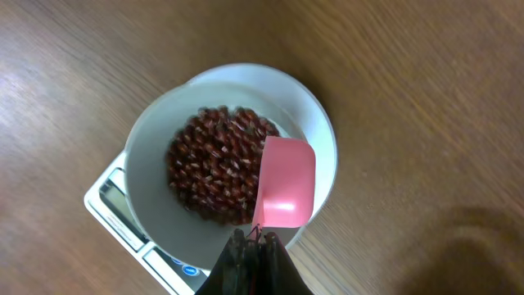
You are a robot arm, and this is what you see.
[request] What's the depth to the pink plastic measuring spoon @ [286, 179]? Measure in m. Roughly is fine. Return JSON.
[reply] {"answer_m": 0.11}
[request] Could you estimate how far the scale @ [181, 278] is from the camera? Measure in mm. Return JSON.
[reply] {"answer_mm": 248}
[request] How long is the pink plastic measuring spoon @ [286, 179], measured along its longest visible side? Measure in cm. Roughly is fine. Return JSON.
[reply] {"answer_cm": 4}
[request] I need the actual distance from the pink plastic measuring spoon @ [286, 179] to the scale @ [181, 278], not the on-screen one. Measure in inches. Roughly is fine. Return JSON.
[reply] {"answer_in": 8}
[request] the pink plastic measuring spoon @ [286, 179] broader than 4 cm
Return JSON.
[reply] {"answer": false}
